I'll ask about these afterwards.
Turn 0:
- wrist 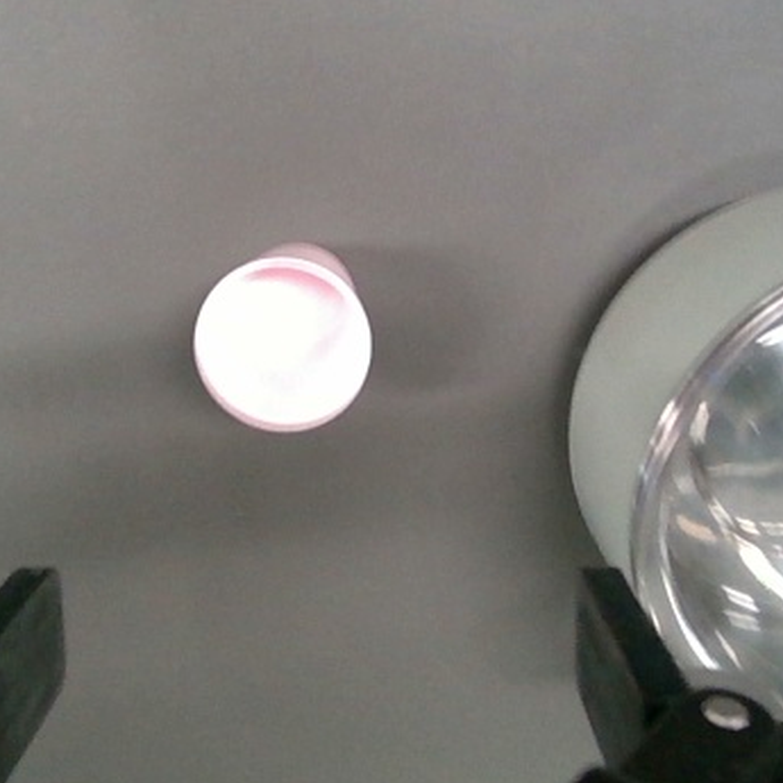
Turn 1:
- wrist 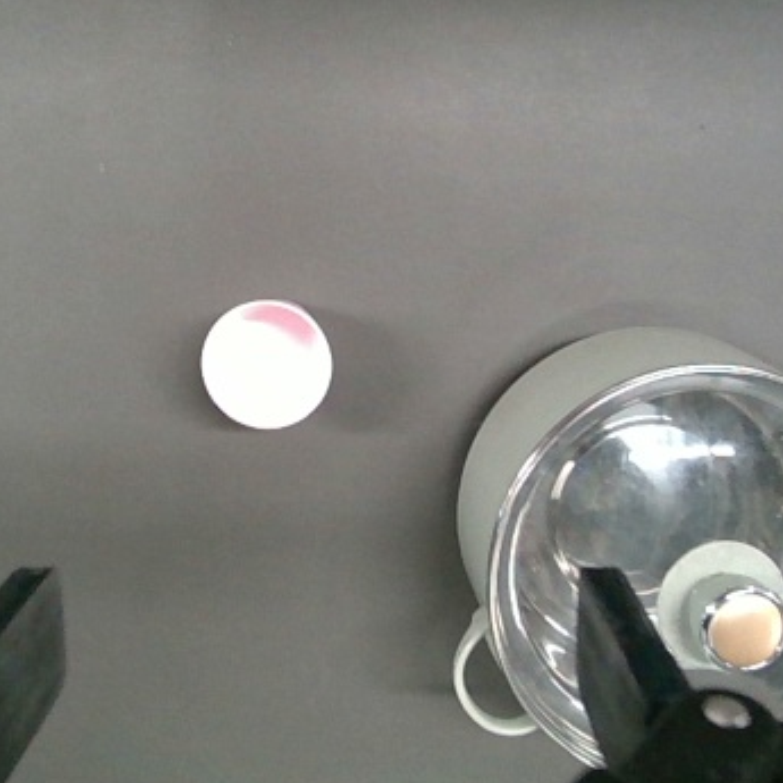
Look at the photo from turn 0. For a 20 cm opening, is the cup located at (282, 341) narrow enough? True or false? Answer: true
